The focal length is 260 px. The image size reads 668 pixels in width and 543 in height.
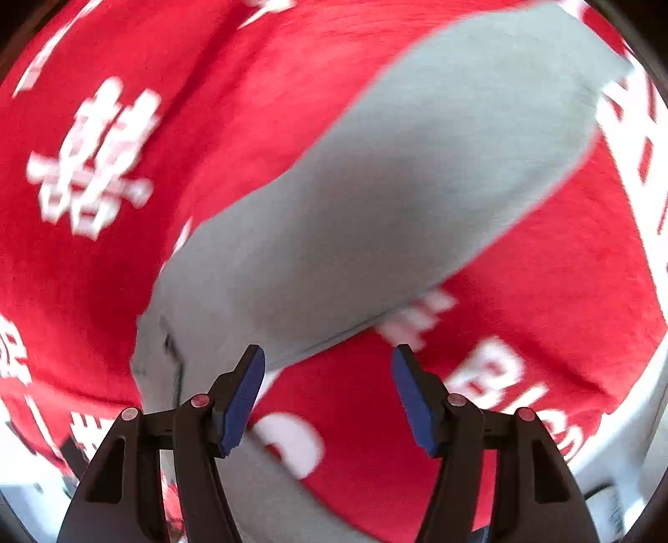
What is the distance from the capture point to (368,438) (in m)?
0.125

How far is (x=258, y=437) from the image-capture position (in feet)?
0.519

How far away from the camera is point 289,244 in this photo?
16.4 centimetres

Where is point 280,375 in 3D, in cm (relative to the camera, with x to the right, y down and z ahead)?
(-3.1, 6.0, 15.5)

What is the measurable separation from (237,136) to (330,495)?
1.040 ft

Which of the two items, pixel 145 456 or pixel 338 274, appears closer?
pixel 145 456

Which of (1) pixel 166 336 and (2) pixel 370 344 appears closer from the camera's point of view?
(2) pixel 370 344

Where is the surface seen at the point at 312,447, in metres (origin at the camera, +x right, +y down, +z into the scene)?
(-0.010, 0.106, 0.139)

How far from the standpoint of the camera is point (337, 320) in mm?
142

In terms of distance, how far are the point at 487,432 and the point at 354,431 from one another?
0.086 m

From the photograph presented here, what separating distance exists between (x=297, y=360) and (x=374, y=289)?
0.064 metres

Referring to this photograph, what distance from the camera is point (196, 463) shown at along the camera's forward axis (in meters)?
0.047

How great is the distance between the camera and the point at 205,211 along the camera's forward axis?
22.6 centimetres

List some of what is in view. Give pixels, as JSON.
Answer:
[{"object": "garment", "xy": [396, 188]}]

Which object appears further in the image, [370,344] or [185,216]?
[185,216]

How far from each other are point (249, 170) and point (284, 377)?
0.562 ft

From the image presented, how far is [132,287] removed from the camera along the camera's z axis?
0.943ft

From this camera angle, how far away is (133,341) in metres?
0.332
